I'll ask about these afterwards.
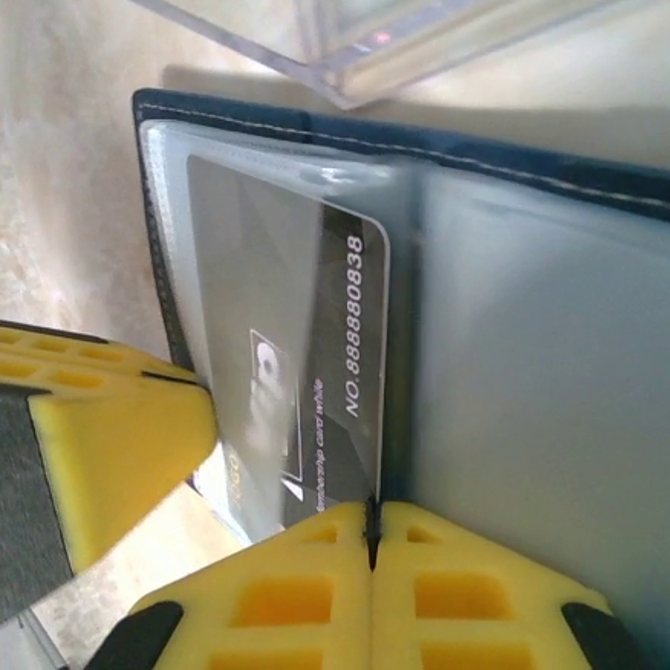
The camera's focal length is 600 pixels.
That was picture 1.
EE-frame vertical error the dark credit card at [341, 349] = 0.03 m up
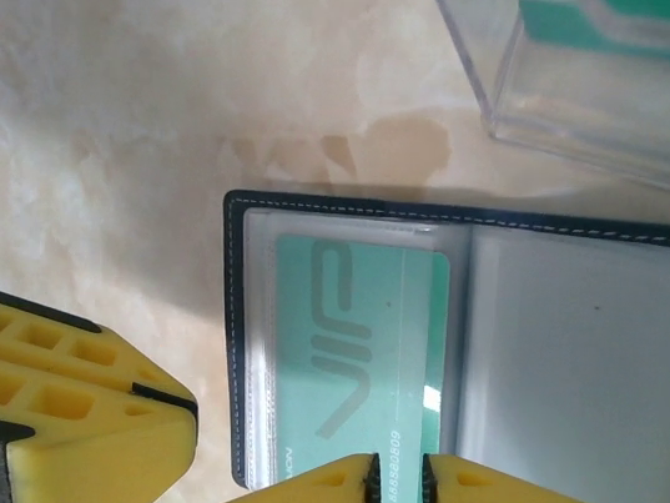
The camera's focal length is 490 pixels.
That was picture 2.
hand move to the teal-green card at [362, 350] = 0.01 m left, 0.00 m up, 0.04 m forward
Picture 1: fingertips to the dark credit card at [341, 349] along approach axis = 0.01 m
